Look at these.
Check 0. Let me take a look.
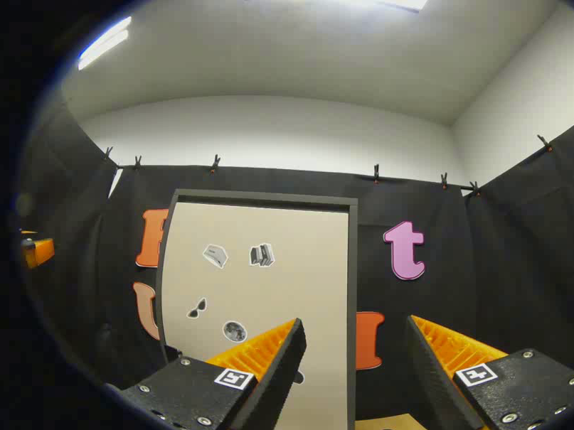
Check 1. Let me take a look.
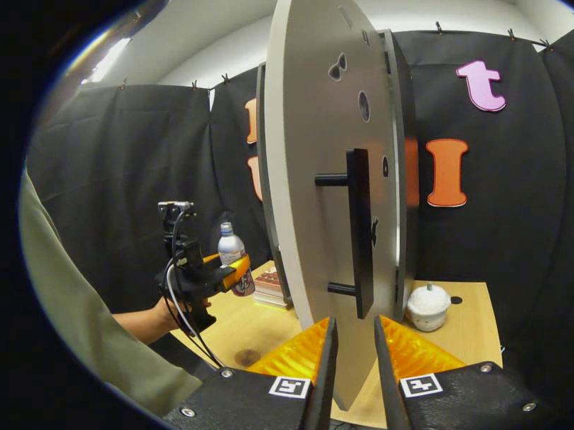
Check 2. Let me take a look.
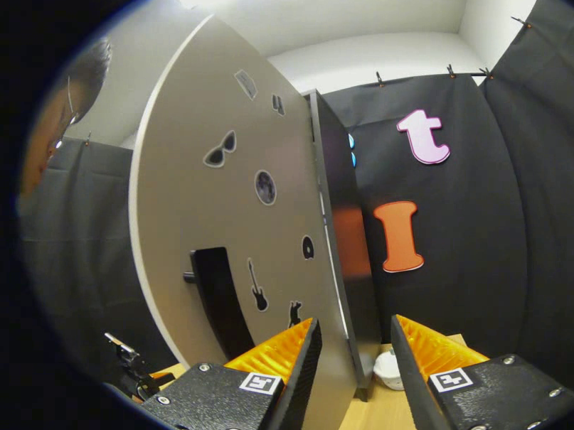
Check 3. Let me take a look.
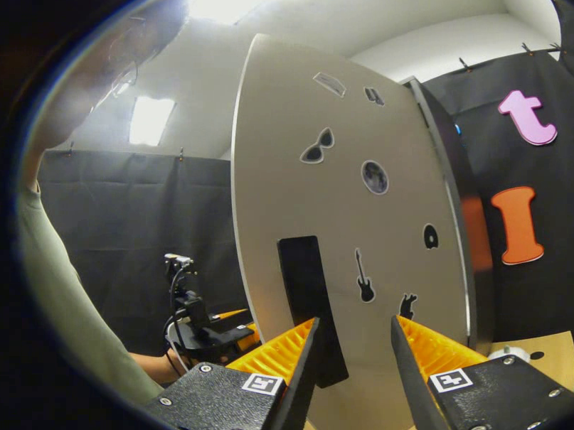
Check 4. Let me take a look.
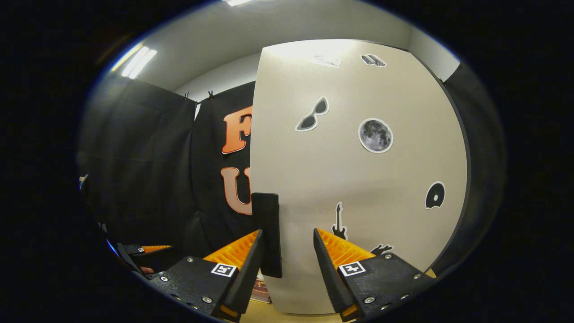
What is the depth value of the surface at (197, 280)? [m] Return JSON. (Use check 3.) {"value_m": 0.964}
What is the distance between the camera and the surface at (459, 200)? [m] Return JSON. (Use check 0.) {"value_m": 0.873}
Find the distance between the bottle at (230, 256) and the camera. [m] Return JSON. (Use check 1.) {"value_m": 0.442}
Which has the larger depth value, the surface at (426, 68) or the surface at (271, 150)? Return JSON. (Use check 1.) {"value": "surface at (426, 68)"}
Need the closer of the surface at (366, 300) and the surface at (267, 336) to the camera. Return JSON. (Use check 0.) {"value": "surface at (267, 336)"}
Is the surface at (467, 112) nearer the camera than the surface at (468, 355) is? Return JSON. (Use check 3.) {"value": false}
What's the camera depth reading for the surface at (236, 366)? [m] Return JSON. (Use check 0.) {"value_m": 0.085}
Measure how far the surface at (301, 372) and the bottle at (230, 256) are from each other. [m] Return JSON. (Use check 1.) {"value_m": 0.379}
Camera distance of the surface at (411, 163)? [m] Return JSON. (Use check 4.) {"value_m": 0.109}
